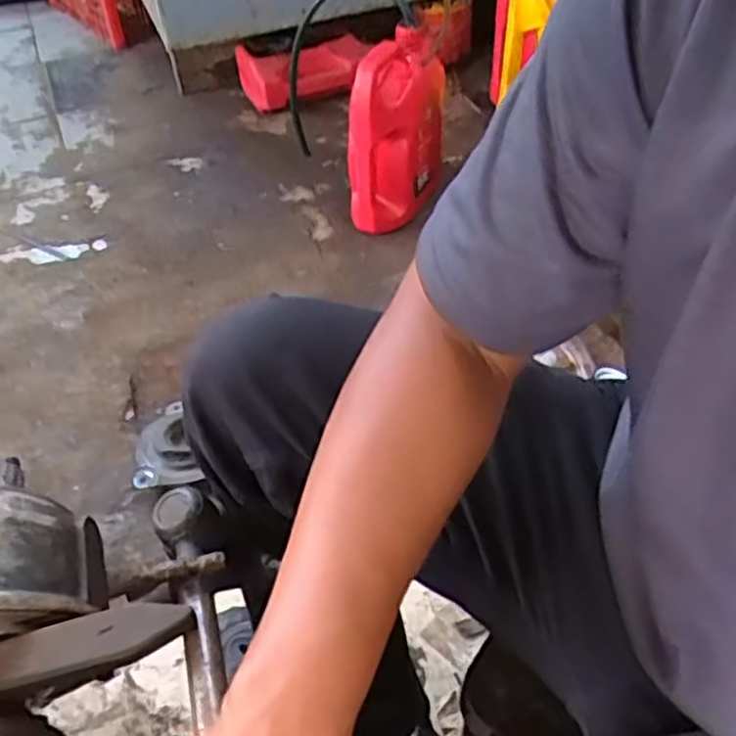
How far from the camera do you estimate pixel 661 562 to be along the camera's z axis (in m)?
0.361

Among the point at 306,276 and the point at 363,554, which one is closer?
the point at 363,554

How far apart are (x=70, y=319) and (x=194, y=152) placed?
45.6 centimetres

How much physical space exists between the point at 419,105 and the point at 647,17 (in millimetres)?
912

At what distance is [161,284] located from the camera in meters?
1.146

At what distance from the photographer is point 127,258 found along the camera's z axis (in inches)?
47.24

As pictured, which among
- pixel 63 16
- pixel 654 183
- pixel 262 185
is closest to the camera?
pixel 654 183

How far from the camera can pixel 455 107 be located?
1484 mm

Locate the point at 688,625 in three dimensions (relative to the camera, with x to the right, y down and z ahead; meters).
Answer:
(0.150, 0.120, 0.351)

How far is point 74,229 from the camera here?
127.3 cm

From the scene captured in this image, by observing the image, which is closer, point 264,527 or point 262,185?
point 264,527

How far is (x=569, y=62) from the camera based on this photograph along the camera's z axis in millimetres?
285

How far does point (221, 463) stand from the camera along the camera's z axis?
1.565ft

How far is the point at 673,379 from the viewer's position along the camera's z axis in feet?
0.979

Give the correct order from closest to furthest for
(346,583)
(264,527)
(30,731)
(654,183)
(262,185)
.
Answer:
(654,183), (346,583), (30,731), (264,527), (262,185)

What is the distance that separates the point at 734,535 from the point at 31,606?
14.88 inches

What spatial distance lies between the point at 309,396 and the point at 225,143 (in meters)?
1.020

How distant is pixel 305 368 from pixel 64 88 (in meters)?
1.417

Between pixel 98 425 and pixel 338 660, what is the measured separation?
74.0 centimetres

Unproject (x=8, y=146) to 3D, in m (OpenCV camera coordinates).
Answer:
(-0.706, -0.435, 1.472)

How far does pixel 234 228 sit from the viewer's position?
1235 millimetres

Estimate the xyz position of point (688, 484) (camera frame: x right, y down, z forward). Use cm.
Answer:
(13.7, 5.0, 32.2)

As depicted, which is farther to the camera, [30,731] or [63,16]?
[63,16]
